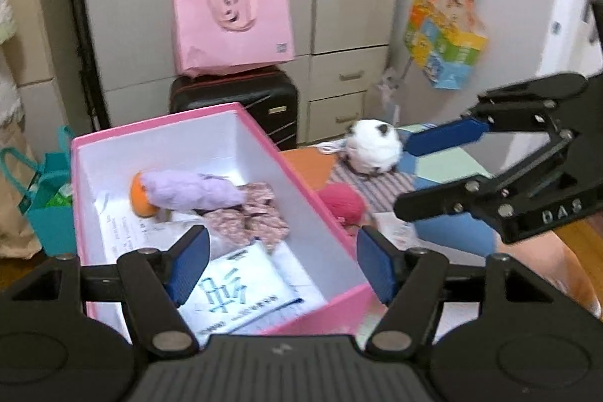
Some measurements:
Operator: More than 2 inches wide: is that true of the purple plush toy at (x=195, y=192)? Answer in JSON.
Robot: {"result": false}
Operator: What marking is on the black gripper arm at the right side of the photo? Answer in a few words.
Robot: White letters reading DAS
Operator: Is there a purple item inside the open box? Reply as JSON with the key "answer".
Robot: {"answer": "yes"}
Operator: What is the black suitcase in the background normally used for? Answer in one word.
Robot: Travel
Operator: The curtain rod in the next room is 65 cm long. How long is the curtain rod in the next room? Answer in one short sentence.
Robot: The curtain rod is 65 cm long.
